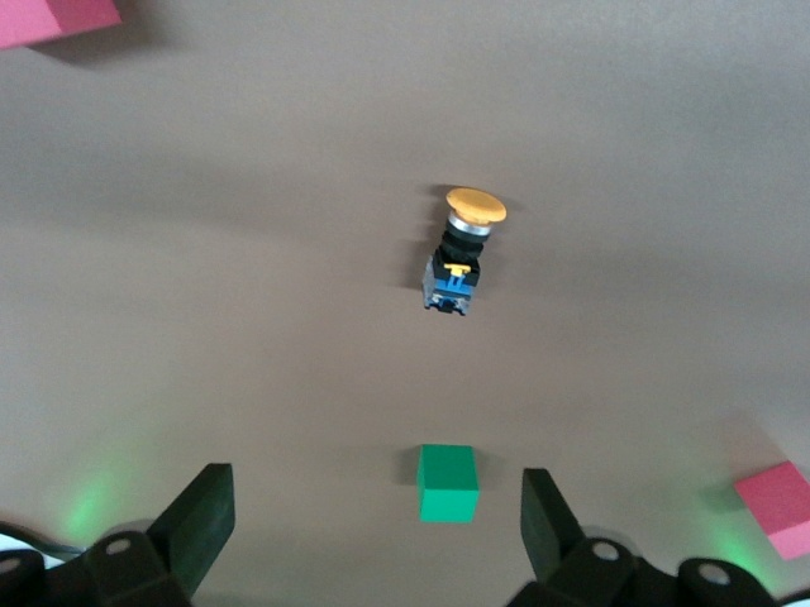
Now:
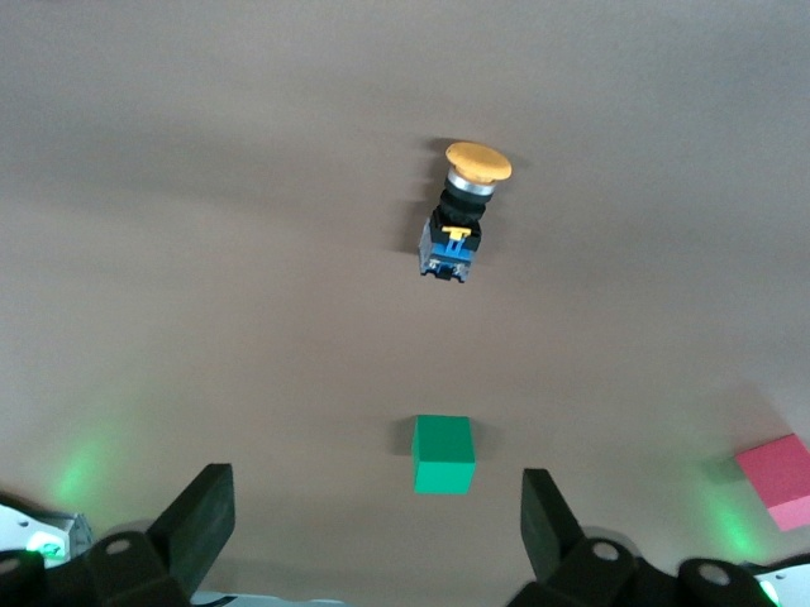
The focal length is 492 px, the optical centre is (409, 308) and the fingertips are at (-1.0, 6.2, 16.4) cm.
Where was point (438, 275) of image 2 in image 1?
[441, 309]
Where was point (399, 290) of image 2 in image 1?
[404, 322]
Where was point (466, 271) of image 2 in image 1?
[466, 304]
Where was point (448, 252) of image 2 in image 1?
[450, 287]
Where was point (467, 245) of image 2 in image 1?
[467, 281]
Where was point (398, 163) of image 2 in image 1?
[401, 207]
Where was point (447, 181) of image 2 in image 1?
[448, 223]
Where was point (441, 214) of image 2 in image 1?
[442, 252]
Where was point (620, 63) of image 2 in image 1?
[601, 119]
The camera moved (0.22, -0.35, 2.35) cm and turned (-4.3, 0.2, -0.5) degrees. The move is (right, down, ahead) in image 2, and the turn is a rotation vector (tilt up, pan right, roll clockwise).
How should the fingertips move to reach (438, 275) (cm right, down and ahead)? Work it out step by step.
In image 1: (441, 309)
Lens distortion: small
With the camera's turn undone = (441, 309) rotated by (4.3, -0.2, 0.5) degrees = (440, 272)
Shift in y = 272 - 275 = -3 px, too small to triangulate
Depth ~ 30.8 cm
Right of the camera = (x - centre x) * depth / focal length = (438 - 409) * 30.8 / 492 = 1.8 cm
Down from the camera = (y - centre y) * depth / focal length = (275 - 308) * 30.8 / 492 = -2.1 cm
From the fingertips = (right, down, depth) - fingertips = (1.8, -2.1, 30.8) - (-1.0, 6.2, 16.4) = (2.8, -8.3, 14.4) cm
Would closing now pinch that exact spot? no
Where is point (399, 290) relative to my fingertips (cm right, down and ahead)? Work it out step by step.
In image 1: (404, 322)
Lens distortion: small
With the camera's turn undone = (404, 322) rotated by (4.3, -0.2, 0.5) degrees = (402, 285)
Shift in y = 285 - 290 = -5 px, too small to triangulate
Depth ~ 35.9 cm
Right of the camera = (x - centre x) * depth / focal length = (399 - 409) * 35.9 / 492 = -0.7 cm
Down from the camera = (y - centre y) * depth / focal length = (290 - 308) * 35.9 / 492 = -1.3 cm
From the fingertips = (right, down, depth) - fingertips = (-0.7, -1.3, 35.9) - (-1.0, 6.2, 16.4) = (0.3, -7.5, 19.5) cm
Would closing now pinch that exact spot? no
